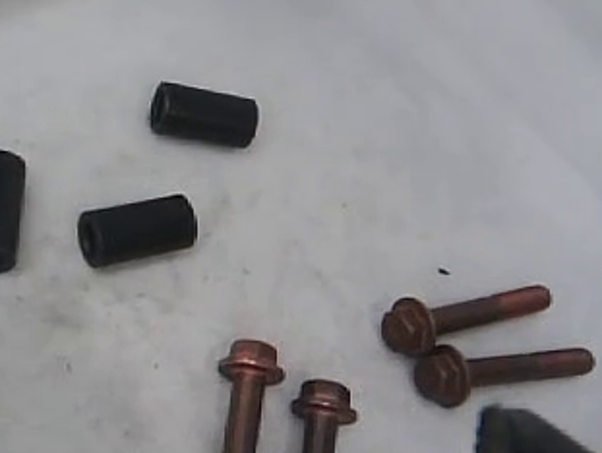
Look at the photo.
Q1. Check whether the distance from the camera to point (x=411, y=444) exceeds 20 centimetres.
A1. Yes.

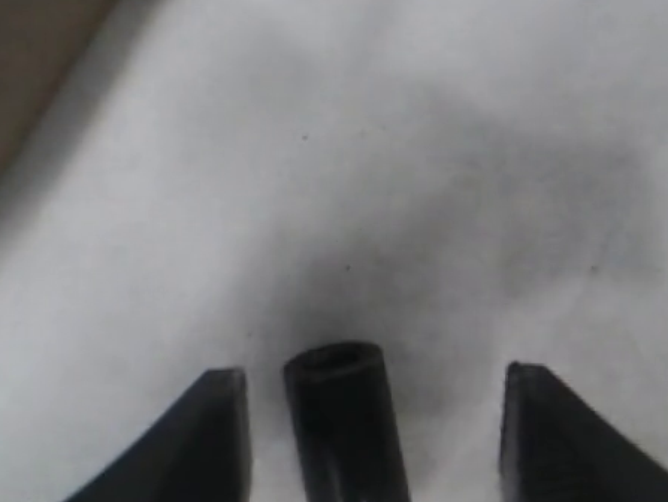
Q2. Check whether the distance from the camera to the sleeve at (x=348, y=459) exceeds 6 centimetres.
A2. Yes.

